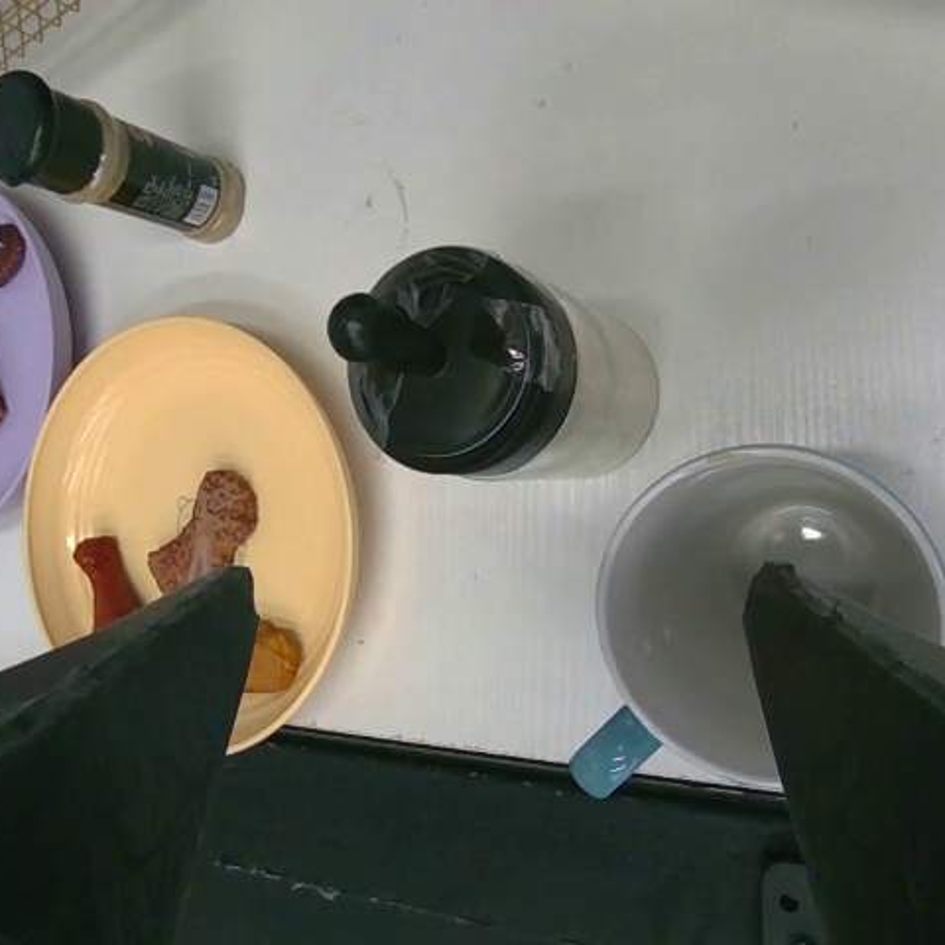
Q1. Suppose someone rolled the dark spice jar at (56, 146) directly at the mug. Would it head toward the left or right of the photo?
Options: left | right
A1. right

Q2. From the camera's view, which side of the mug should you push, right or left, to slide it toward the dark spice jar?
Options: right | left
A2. right

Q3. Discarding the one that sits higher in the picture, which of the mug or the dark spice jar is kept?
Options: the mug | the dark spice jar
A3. the mug

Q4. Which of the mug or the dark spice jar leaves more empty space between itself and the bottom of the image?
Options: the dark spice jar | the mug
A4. the dark spice jar

